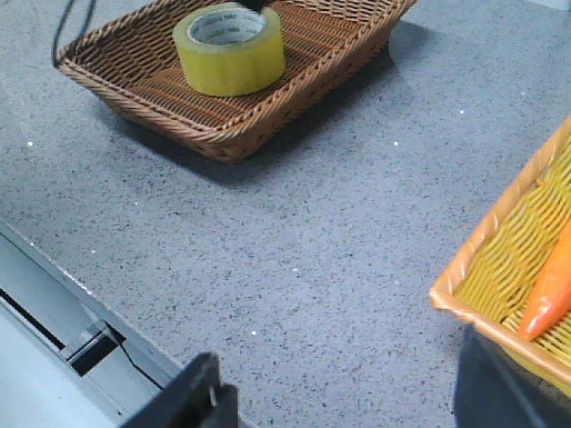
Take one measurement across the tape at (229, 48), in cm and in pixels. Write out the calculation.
Actual span ≈ 10.5 cm
Edge pixels: (179, 58), (282, 41)
Span in the image = √((282 − 179)² + (58 − 41)²) = 104 px
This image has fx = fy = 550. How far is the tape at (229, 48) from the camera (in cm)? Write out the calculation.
Distance = focal length × actual span / span in the image = 550 × 10.5 / 104 = 55.5 cm
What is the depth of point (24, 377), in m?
1.291
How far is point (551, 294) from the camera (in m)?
0.365
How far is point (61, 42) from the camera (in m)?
0.693
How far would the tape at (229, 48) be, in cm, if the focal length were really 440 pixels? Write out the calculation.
Distance = focal length × actual span / span in the image = 440 × 10.5 / 104 = 44.4 cm
